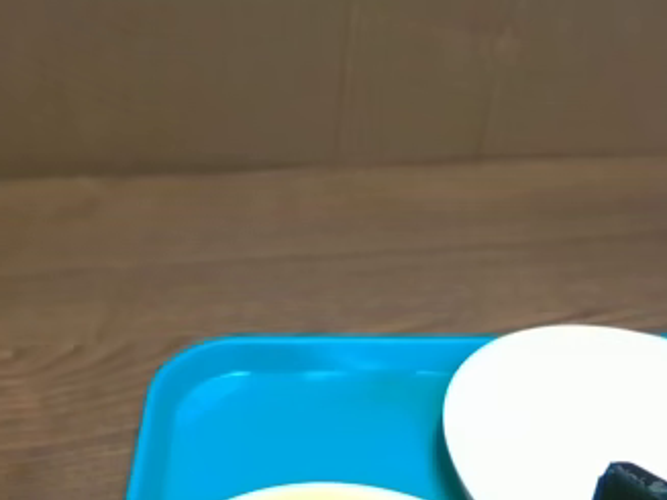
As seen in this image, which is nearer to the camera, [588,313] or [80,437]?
[80,437]

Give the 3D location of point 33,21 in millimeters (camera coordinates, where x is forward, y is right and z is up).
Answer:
(515, -242, 185)

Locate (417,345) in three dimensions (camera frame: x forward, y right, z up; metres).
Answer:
(0.376, 0.046, -0.054)

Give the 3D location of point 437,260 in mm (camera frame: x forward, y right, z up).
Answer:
(488, 74, -8)

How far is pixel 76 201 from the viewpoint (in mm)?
540

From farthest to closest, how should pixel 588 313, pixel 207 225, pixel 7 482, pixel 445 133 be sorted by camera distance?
pixel 445 133 → pixel 207 225 → pixel 588 313 → pixel 7 482

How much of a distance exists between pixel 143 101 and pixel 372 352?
326 millimetres

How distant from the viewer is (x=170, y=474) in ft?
0.97

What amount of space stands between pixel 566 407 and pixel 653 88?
43.8 cm

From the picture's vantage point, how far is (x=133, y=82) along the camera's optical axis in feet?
1.82

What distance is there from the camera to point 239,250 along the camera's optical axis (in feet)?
1.60

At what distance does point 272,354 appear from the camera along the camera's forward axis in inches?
14.31

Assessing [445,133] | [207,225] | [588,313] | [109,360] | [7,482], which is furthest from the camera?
[445,133]

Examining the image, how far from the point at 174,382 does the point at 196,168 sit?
31.1 centimetres

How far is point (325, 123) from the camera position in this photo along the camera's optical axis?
24.00 inches

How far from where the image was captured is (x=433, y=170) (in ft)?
2.08

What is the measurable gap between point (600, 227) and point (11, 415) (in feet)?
1.48

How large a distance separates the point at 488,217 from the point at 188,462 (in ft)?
1.13

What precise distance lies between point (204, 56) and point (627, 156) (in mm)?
433

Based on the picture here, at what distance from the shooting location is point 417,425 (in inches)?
13.25

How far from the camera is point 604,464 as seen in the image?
0.32 metres

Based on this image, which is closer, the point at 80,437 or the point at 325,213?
the point at 80,437

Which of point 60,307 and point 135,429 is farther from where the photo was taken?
point 60,307
